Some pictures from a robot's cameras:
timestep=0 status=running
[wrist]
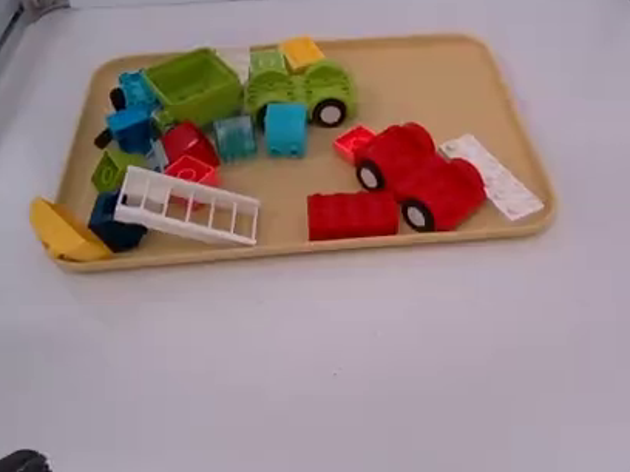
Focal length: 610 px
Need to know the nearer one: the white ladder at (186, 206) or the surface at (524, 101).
The white ladder at (186, 206).
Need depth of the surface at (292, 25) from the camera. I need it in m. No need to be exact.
0.66 m.
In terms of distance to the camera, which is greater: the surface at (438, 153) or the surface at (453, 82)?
The surface at (453, 82).
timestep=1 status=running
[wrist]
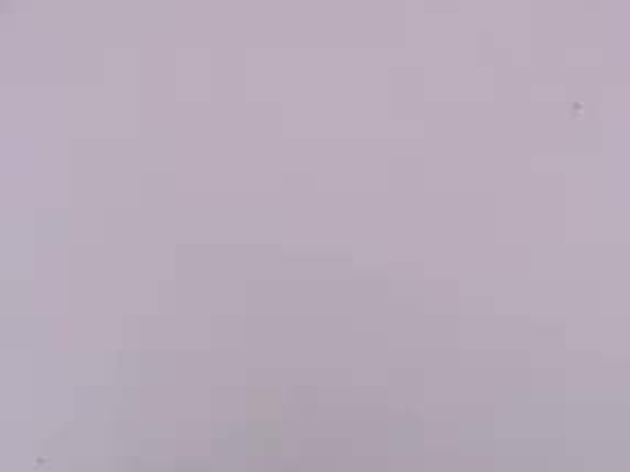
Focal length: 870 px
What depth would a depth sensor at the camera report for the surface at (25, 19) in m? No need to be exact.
0.33 m.
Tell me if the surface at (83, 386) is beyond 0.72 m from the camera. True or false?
False.
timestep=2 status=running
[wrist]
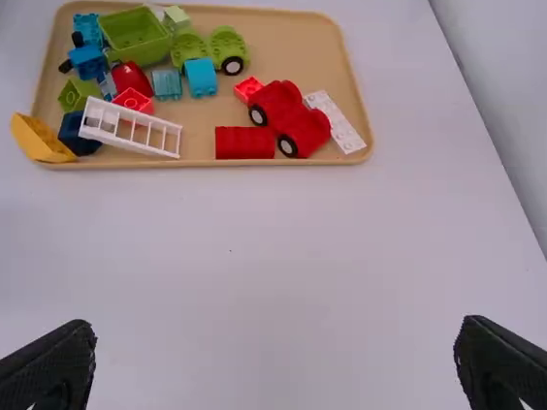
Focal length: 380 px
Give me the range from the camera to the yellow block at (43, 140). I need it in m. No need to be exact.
0.36 m.
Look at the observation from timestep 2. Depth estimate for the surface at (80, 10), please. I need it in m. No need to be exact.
0.50 m.
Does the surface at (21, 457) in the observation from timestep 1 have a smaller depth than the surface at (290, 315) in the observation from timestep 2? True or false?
True.
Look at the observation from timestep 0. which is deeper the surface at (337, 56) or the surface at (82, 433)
The surface at (337, 56).
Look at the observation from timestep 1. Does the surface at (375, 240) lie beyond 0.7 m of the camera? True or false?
False.
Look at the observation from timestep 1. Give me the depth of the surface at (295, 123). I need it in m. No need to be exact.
0.33 m.
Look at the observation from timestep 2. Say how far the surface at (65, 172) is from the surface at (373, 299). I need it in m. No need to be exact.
0.33 m.
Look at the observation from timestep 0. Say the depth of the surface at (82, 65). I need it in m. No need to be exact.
0.62 m.
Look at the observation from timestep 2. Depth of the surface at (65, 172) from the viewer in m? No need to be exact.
0.38 m.
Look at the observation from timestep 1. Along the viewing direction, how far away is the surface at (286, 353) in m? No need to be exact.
0.30 m.
